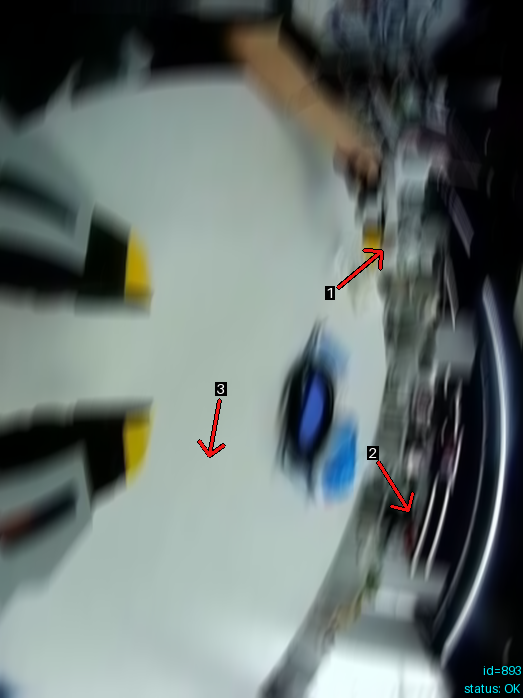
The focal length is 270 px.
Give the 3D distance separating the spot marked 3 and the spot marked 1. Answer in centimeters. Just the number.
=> 41
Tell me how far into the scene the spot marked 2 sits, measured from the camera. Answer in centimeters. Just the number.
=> 205
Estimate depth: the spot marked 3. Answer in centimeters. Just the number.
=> 22
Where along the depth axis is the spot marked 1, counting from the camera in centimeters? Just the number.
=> 40
